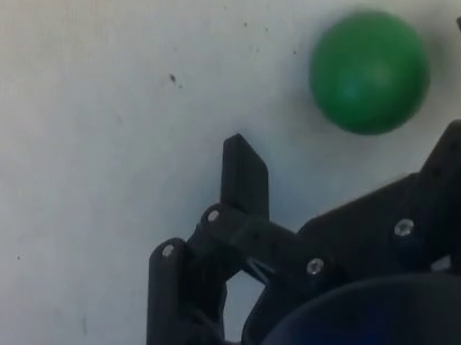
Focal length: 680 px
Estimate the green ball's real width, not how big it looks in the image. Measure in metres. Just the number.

0.040

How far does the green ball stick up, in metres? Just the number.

0.044

